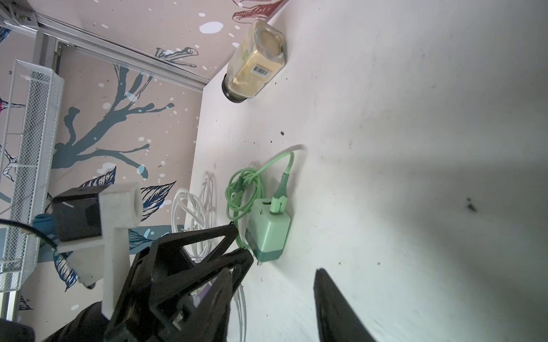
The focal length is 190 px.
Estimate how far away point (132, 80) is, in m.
0.56
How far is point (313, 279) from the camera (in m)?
0.16
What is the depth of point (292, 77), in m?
0.21
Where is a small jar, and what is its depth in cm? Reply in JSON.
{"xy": [257, 61], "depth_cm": 21.7}
